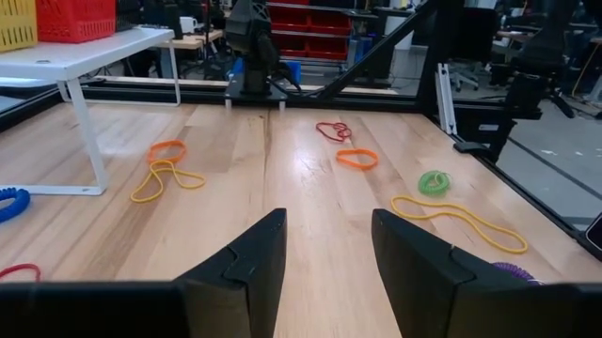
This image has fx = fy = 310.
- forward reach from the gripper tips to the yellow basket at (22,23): 232 millimetres
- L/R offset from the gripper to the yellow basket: 288 millimetres to the left
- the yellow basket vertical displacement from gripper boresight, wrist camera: 91 millimetres up
